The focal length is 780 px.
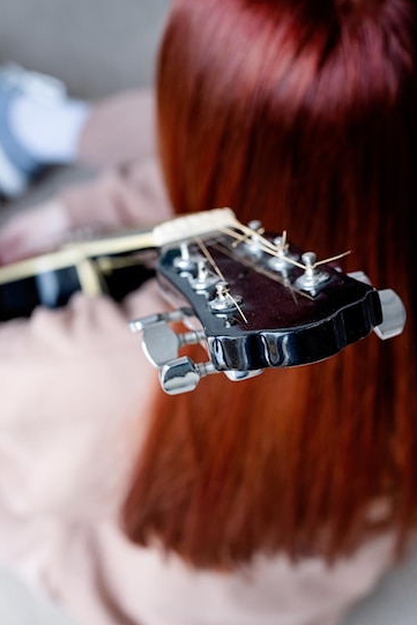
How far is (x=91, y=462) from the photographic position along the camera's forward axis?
57cm

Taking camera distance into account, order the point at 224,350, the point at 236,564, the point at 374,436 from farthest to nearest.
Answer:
the point at 236,564 > the point at 374,436 > the point at 224,350

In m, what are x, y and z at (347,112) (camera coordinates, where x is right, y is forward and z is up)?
(0.08, 0.44, 0.11)

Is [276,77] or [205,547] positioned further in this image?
[205,547]

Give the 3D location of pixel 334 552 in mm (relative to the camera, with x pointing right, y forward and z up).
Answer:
(100, 623, -191)

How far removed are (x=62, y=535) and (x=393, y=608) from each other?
0.95 ft

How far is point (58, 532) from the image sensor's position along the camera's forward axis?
70 centimetres

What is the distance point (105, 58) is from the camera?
49.1 inches

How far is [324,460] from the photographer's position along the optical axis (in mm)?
522

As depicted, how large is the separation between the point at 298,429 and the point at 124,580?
284mm

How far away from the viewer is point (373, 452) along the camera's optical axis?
0.53m

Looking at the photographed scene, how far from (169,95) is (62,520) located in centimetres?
38

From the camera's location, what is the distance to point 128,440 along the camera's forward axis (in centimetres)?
55

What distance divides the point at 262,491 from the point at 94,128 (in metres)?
0.66

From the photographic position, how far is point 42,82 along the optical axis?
1.12 metres

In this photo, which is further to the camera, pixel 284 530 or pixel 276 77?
pixel 284 530

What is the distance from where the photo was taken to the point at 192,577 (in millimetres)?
644

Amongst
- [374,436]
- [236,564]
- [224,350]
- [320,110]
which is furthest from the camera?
[236,564]

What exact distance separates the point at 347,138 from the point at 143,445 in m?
0.25

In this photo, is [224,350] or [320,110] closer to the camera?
[224,350]

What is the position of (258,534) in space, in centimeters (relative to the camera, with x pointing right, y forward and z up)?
(4, 58, -17)

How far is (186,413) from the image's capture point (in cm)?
51

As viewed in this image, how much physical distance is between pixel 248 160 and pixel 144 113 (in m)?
0.58
